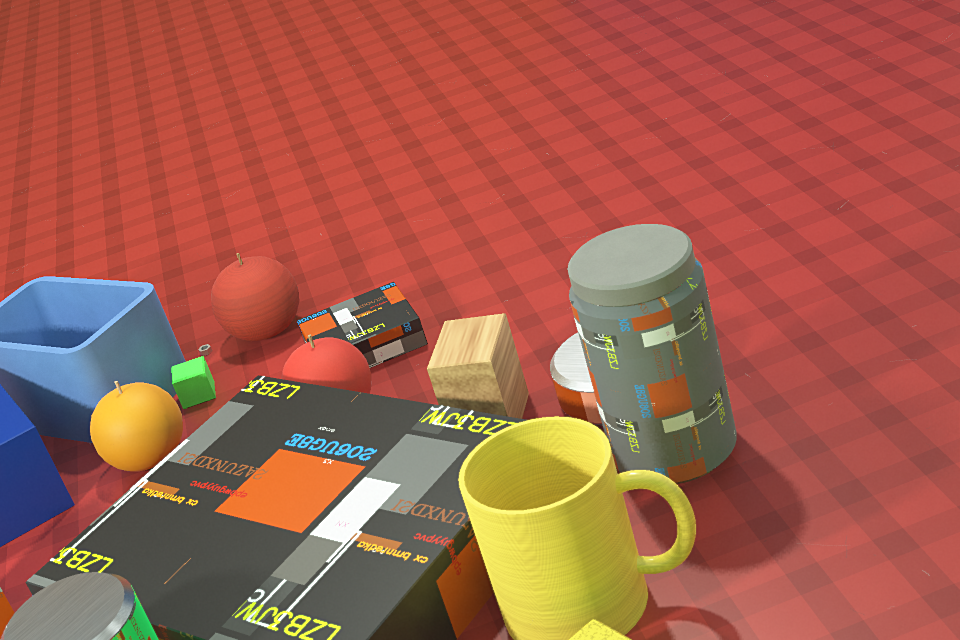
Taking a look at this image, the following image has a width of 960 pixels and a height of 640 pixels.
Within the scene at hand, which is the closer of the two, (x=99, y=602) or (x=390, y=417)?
(x=99, y=602)

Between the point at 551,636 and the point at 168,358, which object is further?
the point at 168,358

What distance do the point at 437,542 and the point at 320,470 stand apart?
12.5 centimetres

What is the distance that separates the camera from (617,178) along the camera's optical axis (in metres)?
1.285

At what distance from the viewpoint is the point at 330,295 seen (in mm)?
1233

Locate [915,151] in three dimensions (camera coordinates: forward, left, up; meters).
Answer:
(1.182, -0.362, 0.140)

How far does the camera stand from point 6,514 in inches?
40.21

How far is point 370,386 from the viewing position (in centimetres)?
104.3

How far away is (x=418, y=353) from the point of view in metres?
1.110

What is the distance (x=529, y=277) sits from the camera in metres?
1.169

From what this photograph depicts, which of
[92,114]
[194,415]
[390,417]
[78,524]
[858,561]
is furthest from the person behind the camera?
[92,114]

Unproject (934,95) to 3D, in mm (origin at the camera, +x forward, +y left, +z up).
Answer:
(1263, -404, 199)

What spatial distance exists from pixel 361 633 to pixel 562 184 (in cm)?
63.4

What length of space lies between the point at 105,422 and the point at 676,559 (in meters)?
0.458

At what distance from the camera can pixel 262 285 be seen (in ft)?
3.791

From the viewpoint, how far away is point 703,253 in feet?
3.702

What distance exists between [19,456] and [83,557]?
6.28 inches

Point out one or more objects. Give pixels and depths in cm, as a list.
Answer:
- mug (567, 538): 74.5 cm
- box (370, 324): 111.4 cm
